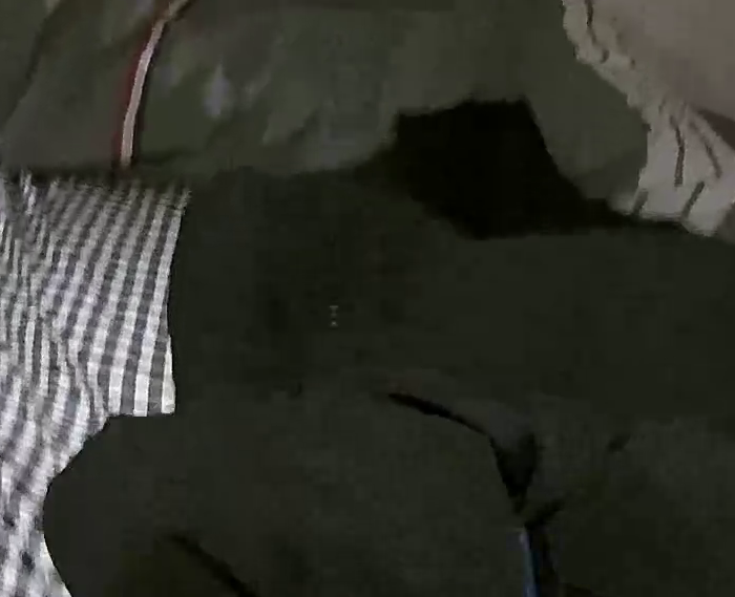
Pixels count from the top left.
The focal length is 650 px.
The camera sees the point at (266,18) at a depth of 60.7 cm.
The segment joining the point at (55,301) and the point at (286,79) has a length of 27.7 cm.
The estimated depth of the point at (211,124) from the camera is 52.2 cm.
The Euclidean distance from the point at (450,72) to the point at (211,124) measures 24.4 cm.
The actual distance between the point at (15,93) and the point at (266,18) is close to 25.6 cm.
